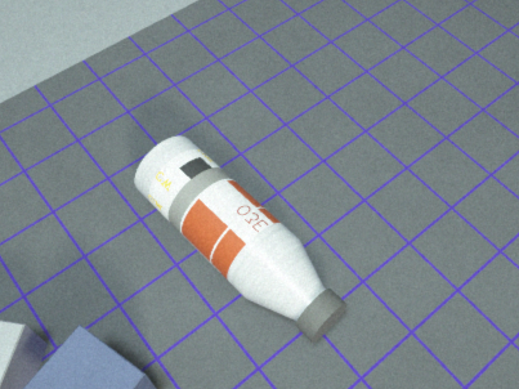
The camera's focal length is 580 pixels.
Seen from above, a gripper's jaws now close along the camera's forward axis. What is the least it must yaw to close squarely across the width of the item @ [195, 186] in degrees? 47
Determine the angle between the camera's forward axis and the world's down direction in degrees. 31
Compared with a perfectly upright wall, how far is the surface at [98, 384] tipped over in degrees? 90
